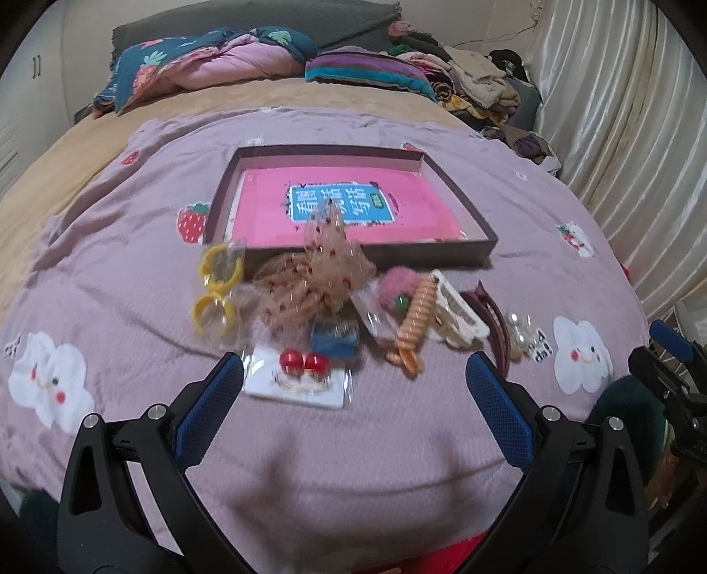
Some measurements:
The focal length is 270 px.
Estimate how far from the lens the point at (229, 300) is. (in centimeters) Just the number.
18.9
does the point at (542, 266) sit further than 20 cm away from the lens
Yes.
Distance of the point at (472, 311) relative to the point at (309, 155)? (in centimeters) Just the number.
32.1
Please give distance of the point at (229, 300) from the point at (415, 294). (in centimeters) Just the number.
14.6
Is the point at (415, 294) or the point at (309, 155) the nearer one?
point at (415, 294)
